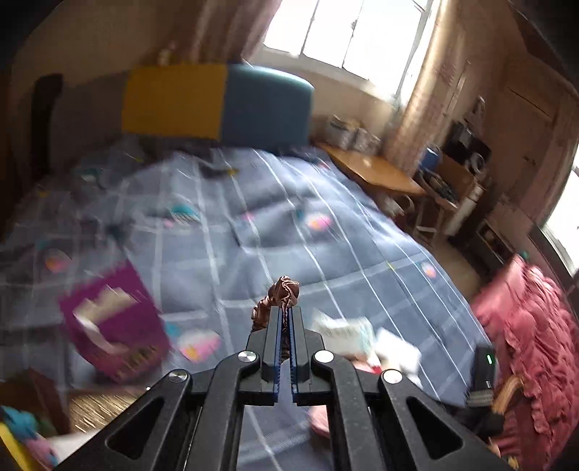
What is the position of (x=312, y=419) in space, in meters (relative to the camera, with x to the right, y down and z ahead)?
(0.036, 0.213, 0.226)

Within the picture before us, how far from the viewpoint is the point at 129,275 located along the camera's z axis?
0.18 metres

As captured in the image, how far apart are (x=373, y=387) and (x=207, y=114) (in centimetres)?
87.4

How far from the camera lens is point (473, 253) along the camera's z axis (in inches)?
75.06

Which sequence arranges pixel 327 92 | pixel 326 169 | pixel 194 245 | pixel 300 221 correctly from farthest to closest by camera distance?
pixel 327 92, pixel 326 169, pixel 300 221, pixel 194 245

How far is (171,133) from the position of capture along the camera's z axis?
646 mm

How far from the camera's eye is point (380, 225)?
72.0cm

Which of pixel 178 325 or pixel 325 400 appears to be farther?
pixel 178 325

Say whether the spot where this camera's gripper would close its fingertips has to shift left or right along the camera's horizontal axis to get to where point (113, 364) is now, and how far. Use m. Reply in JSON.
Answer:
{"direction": "left", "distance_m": 0.191}

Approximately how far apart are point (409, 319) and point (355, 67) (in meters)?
1.42

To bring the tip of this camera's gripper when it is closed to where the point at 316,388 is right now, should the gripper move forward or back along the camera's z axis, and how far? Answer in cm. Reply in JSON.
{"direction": "back", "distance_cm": 6.4}

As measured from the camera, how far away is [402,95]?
1097 millimetres

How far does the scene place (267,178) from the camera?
0.58m

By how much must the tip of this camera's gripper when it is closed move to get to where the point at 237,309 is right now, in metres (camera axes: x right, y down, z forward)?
(-0.074, 0.056, 0.211)

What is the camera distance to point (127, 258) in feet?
1.14

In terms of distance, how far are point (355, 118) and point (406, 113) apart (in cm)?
36.7

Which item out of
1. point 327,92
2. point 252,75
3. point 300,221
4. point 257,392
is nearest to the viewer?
point 257,392

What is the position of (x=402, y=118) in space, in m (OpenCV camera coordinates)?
(0.787, -0.897, 1.131)

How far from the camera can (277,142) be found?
83.5 centimetres

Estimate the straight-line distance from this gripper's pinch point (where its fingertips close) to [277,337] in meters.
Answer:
0.04

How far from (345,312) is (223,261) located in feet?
0.82

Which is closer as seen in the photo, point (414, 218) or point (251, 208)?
point (251, 208)

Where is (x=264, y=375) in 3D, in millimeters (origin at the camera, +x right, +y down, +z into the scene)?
(-7, 46, 73)

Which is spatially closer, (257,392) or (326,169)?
(257,392)

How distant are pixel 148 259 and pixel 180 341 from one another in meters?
0.18

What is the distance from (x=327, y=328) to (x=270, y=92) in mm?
844

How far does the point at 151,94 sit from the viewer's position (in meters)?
0.54
